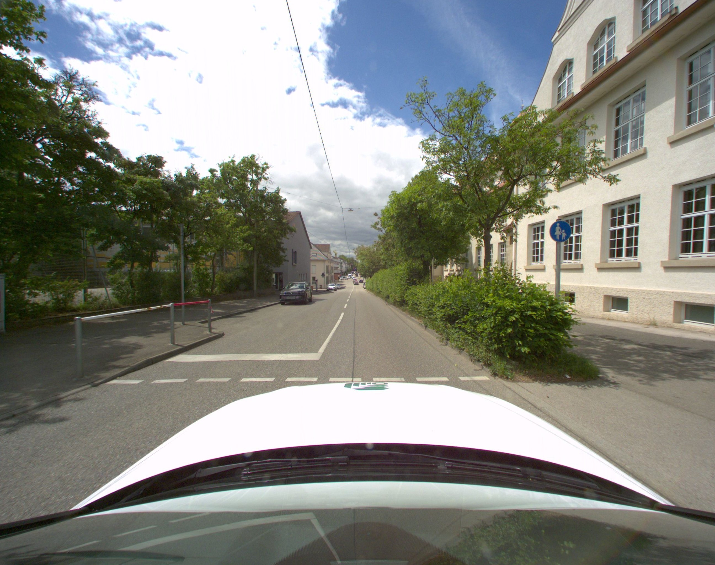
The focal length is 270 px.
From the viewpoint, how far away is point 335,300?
72.5 feet

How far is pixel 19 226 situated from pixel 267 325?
7.51 metres

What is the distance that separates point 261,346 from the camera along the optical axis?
6.40 metres

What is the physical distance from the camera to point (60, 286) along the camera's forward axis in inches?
366

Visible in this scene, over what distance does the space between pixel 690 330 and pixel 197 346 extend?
1374 cm

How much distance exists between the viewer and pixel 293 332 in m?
8.24

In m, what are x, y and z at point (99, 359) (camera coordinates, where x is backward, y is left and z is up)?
(-4.93, 4.84, -1.44)

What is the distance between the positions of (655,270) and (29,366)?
649 inches

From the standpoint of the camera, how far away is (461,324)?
6.27 m

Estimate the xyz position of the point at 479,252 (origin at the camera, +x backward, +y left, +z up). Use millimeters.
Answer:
(-30318, -13258, 3158)

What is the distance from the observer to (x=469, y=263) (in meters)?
32.9

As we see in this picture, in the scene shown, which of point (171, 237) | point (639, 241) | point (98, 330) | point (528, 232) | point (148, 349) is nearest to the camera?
point (148, 349)

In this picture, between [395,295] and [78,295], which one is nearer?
[78,295]

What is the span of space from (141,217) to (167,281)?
371cm

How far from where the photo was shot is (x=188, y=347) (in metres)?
6.26

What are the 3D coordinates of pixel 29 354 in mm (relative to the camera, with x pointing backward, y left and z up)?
(-5176, 6433, -1411)

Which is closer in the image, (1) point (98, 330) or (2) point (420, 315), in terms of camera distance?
(1) point (98, 330)

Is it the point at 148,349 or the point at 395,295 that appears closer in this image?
the point at 148,349

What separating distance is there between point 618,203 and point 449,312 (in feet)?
31.7

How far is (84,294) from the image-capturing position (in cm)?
1061

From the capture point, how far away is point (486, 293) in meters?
4.98

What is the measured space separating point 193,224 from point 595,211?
2160cm

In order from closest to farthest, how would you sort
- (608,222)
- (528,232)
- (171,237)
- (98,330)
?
(98,330) < (608,222) < (171,237) < (528,232)
